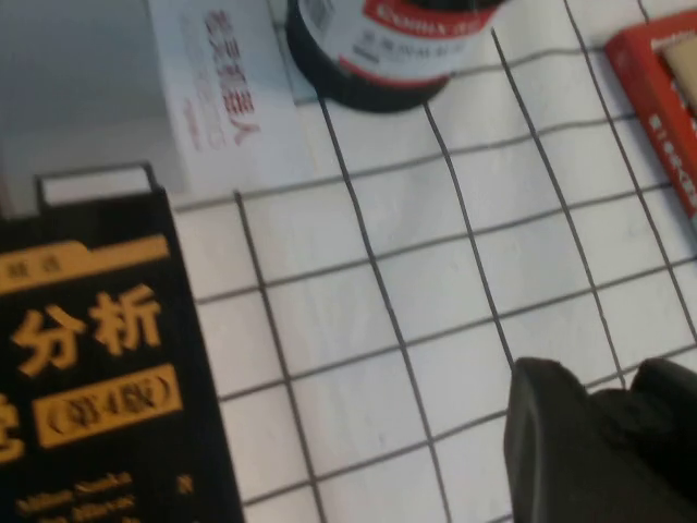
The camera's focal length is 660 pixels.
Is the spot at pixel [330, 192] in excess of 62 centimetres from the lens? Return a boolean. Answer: false
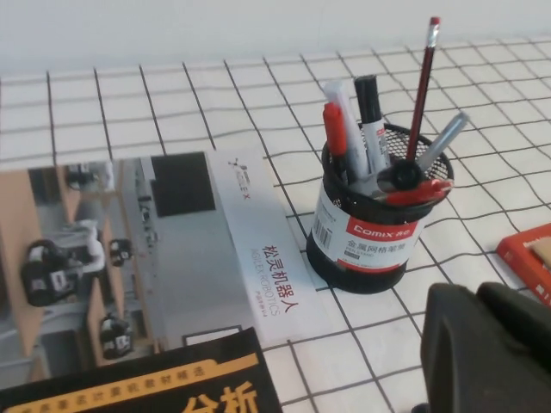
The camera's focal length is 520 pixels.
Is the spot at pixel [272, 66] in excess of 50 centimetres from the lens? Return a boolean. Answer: true
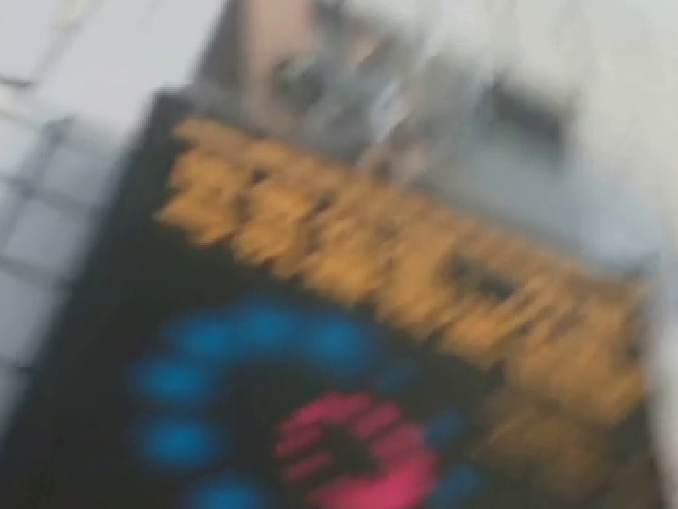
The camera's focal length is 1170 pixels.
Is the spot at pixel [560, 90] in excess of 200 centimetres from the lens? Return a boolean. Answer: false
